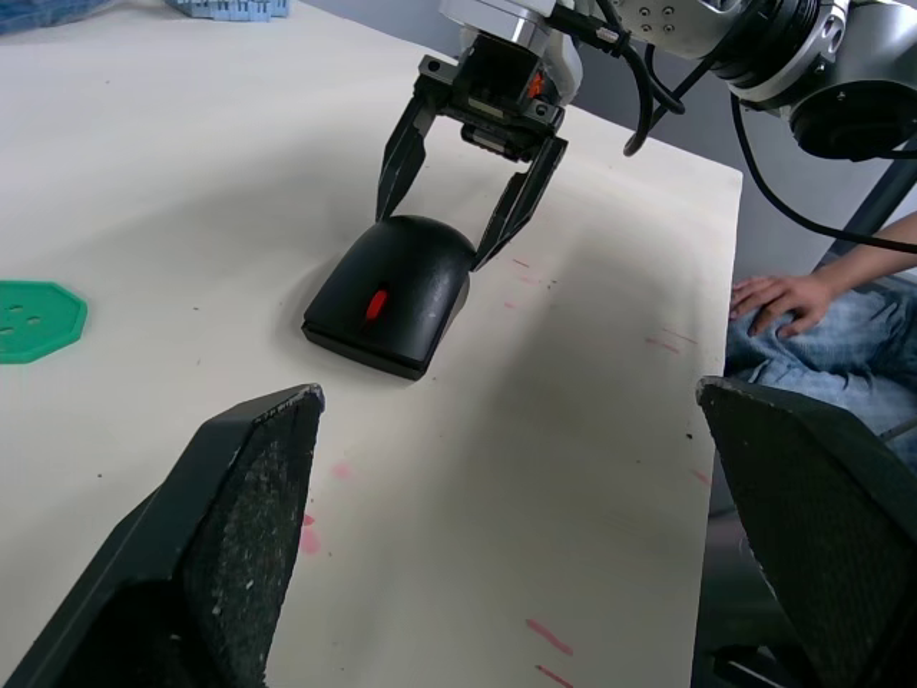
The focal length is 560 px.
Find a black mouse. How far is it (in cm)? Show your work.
Location: (380, 311)
Opposite edges: (338, 264), (450, 315)
Size in pixels = sqrt((450 - 338)^2 + (315 - 264)^2) = 123 px
Actual size ≈ 6.0 cm
Depth = focal length * actual size / size in pixels = 560 * 6.0 / 123 = 27.3 cm
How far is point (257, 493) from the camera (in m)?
0.073
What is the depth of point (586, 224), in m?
0.447
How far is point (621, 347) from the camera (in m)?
0.315
